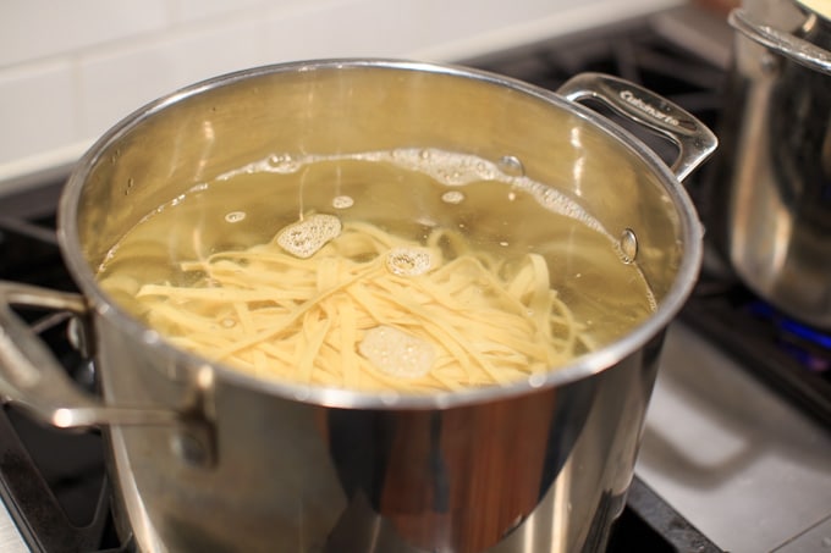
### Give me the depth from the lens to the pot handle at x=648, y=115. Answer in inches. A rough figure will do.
26 in

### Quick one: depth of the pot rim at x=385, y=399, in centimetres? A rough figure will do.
50 cm

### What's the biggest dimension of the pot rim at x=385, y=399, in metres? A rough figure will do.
0.23 m

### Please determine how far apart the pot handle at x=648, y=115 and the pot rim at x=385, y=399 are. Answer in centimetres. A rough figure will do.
23 cm

